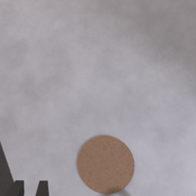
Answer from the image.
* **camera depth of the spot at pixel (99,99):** 16.8 inches
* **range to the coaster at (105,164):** 15.9 inches
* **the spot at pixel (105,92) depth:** 16.9 inches
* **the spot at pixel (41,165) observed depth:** 16.5 inches
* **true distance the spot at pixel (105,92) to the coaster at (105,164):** 4.7 inches
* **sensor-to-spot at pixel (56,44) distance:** 17.9 inches
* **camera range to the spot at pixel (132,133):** 16.2 inches
